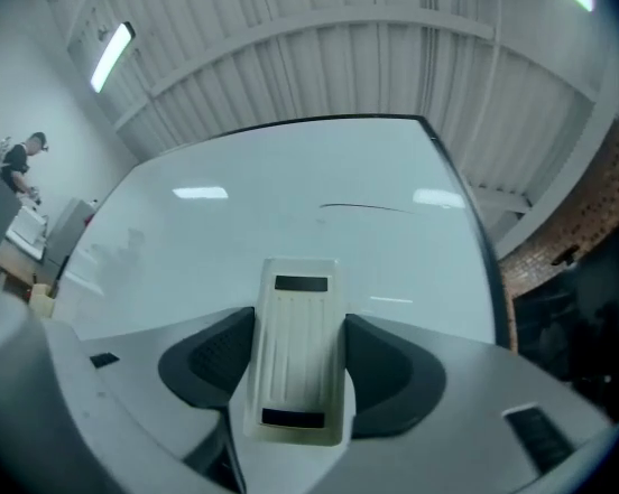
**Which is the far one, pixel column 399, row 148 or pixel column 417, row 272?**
My answer is pixel column 399, row 148.

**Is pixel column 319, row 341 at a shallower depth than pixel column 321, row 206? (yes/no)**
yes

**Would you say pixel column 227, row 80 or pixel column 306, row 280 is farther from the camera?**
Pixel column 227, row 80, I'd say.

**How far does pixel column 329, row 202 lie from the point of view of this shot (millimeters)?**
The camera is 175 millimetres from pixel column 329, row 202.

